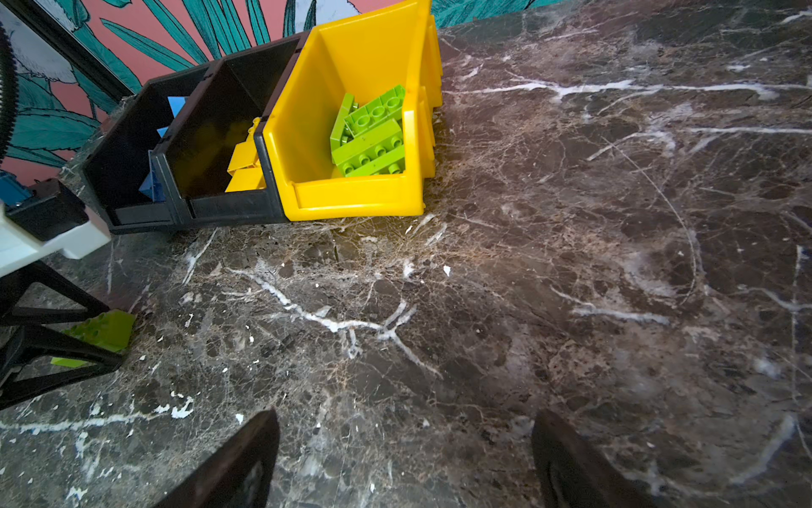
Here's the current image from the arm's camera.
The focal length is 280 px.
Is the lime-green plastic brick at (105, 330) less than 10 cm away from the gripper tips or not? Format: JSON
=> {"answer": false}
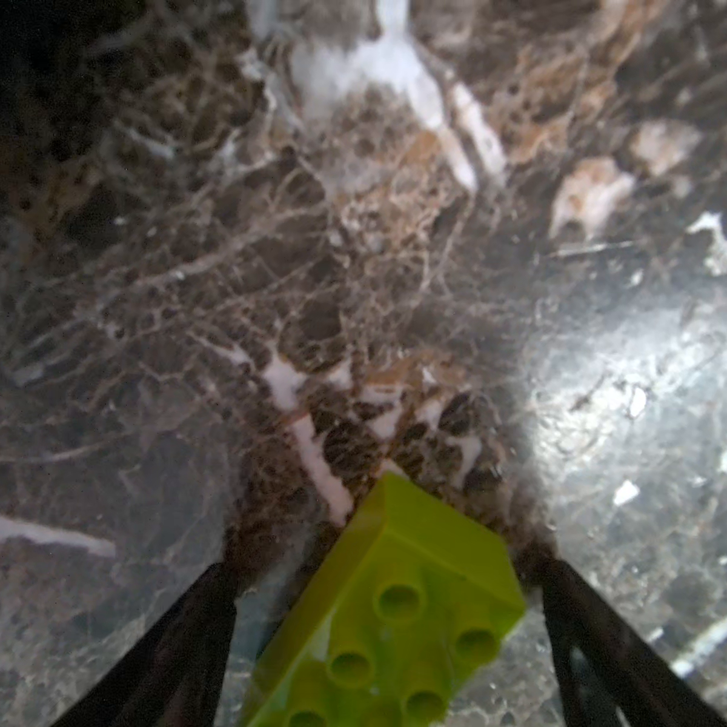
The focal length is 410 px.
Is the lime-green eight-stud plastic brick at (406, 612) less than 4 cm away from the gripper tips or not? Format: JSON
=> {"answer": true}
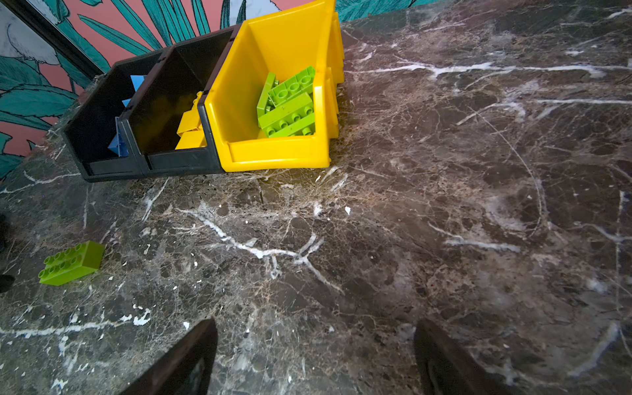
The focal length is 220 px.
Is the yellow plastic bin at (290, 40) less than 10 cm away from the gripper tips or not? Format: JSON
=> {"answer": false}
